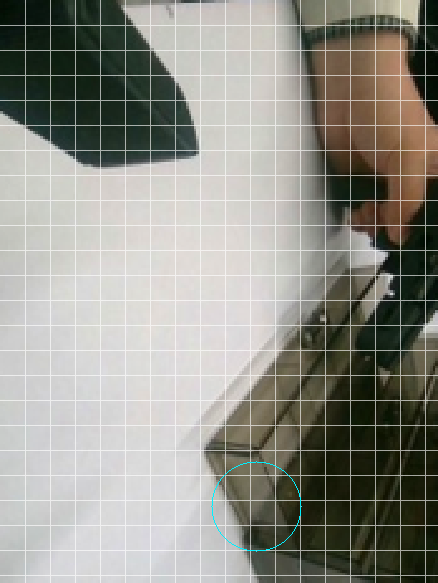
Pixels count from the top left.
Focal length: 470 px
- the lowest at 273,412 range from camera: 24.1 cm
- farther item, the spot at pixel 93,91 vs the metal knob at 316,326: The metal knob at 316,326
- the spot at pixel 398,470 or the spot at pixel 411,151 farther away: The spot at pixel 411,151
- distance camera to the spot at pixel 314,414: 32.5 cm
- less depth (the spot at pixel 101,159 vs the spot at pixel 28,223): The spot at pixel 101,159
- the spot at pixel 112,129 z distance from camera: 7.4 cm
